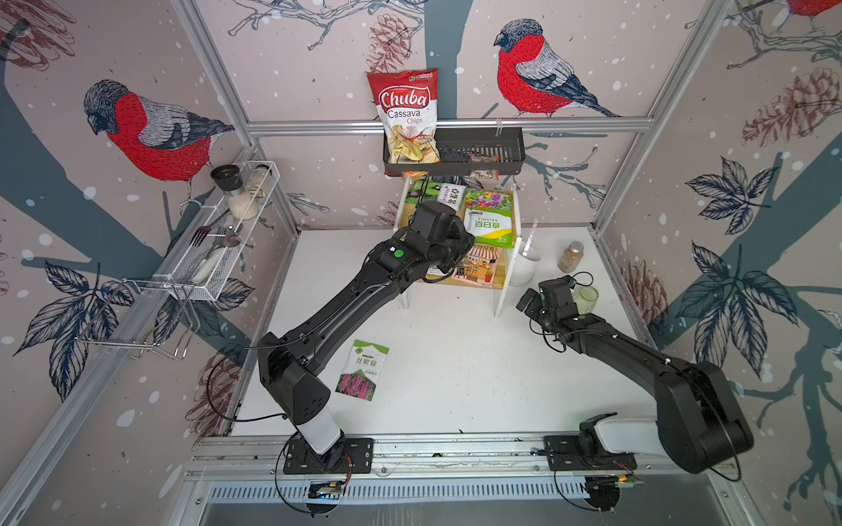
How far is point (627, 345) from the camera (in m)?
0.545
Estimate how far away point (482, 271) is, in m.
0.898
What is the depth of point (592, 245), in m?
1.185
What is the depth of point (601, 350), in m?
0.582
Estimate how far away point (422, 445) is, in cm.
76.7
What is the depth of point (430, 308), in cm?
99.7
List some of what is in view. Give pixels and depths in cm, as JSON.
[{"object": "green white purple seed bag", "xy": [365, 363], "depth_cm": 88.8}, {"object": "amber small bottle", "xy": [568, 261], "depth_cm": 105.1}, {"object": "white cup", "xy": [526, 259], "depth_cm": 92.2}, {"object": "pink straw spoon", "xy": [529, 241], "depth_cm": 103.4}]
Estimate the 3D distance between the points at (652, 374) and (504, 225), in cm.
40.8
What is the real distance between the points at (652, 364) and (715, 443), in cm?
11.2
